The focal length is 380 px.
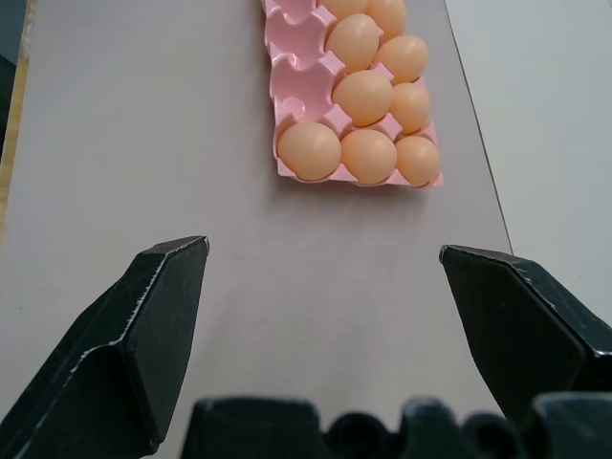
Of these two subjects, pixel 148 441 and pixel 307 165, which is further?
pixel 307 165

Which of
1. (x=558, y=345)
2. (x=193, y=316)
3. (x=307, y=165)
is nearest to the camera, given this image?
(x=558, y=345)

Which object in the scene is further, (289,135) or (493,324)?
(289,135)

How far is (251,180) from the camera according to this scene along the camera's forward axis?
0.807 ft

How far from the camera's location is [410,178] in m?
0.267

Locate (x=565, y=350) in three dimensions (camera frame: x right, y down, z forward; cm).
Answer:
(4.3, 2.0, 6.1)

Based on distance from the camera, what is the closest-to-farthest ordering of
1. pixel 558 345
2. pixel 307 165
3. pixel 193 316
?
pixel 558 345 → pixel 193 316 → pixel 307 165

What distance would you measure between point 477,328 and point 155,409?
0.070m

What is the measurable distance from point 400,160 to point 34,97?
9.25 inches

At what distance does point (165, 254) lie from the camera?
0.073 metres

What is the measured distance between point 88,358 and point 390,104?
0.863 feet

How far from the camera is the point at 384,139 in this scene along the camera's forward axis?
255mm

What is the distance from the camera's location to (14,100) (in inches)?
8.62

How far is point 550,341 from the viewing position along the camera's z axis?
63mm

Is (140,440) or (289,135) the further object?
(289,135)

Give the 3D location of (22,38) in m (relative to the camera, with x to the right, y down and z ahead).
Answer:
(-0.177, -0.120, 0.237)

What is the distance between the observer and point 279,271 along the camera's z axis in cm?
22.3

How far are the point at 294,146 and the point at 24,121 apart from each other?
157mm

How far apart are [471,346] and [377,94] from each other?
213 millimetres

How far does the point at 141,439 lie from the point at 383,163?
216 millimetres

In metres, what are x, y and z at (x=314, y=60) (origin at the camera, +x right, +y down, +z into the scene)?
(0.009, -0.126, 0.283)

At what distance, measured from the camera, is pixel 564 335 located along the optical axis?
60 mm

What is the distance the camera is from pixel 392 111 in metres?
0.279
